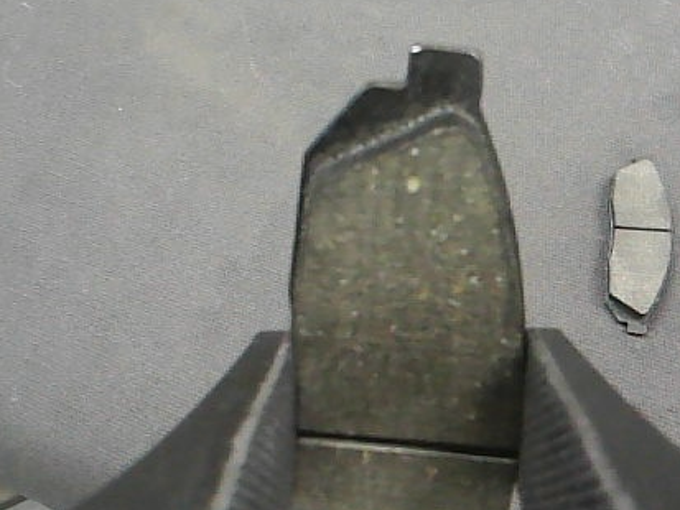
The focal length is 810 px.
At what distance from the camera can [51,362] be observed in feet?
1.737

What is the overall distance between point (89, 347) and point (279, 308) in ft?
0.394

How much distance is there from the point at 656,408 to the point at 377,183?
37.9 centimetres

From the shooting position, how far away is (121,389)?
1.683ft

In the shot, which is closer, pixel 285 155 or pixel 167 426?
pixel 167 426

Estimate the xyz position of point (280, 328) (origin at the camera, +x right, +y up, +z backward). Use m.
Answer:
(-0.036, -0.044, -0.509)

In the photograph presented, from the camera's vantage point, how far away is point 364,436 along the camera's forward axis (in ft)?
0.397

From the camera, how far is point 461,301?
0.382 ft

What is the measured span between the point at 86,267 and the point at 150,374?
0.091 meters

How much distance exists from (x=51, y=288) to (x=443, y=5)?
1.091 ft

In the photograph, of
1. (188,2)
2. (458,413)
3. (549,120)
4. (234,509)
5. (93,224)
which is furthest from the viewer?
(188,2)

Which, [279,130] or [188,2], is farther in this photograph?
[188,2]

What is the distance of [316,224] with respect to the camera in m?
0.115

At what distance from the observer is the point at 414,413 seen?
0.120 m

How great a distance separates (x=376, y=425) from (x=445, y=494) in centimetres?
1.5

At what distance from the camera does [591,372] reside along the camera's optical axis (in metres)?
0.107

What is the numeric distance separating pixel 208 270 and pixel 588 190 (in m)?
0.247

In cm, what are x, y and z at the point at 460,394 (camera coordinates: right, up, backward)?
(1.7, -2.0, -11.9)

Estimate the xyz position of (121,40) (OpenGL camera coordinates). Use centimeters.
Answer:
(-16.6, 16.4, -62.7)

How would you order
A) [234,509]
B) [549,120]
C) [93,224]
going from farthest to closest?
[93,224] > [549,120] > [234,509]

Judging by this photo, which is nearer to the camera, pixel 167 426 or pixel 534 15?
pixel 167 426

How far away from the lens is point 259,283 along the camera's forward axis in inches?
20.55

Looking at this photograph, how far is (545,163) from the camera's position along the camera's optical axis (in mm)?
515
